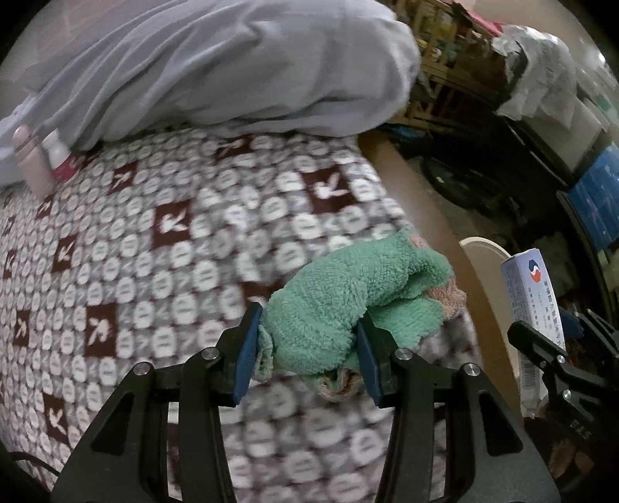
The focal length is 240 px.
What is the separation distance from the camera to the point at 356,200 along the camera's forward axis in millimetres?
233

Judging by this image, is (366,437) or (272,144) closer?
(366,437)

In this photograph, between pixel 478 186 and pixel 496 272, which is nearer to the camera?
pixel 496 272

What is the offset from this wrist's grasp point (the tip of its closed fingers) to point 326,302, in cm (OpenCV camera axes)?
(0.9, -1.4, -3.3)

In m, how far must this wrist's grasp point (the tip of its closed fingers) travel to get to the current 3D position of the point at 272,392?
0.070

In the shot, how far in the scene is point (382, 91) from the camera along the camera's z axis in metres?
0.236

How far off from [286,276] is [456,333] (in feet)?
0.502

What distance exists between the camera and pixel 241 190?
0.786 ft

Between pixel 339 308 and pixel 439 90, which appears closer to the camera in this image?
pixel 339 308

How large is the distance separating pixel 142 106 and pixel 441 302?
367mm

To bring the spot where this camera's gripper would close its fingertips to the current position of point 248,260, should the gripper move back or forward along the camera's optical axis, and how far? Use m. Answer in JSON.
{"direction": "forward", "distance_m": 0.069}

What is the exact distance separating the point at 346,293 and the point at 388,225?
0.488ft

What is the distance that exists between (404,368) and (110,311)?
0.837ft

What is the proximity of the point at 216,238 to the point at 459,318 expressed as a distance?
0.227 m

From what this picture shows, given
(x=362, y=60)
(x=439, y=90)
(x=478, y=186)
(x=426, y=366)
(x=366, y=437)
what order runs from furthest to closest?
(x=478, y=186) > (x=439, y=90) > (x=362, y=60) > (x=366, y=437) > (x=426, y=366)

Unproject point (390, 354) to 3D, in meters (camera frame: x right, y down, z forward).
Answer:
(0.030, 0.036, 0.075)

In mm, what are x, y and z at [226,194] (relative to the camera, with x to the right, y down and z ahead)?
(-83, -61, 234)

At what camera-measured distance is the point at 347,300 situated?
9.7 cm

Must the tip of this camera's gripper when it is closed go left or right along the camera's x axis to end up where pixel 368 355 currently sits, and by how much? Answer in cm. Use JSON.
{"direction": "right", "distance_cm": 2.3}

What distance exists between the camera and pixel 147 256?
21.0 centimetres

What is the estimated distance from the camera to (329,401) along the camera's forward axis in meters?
0.139

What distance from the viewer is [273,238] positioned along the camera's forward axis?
21.5 centimetres

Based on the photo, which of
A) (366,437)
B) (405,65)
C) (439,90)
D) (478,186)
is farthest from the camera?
(478,186)

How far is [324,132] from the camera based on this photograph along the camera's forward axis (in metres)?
0.266

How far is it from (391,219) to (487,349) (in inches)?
6.75

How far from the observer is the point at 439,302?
10.8 centimetres

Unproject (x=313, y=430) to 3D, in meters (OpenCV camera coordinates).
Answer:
(0.005, 0.119, 0.127)
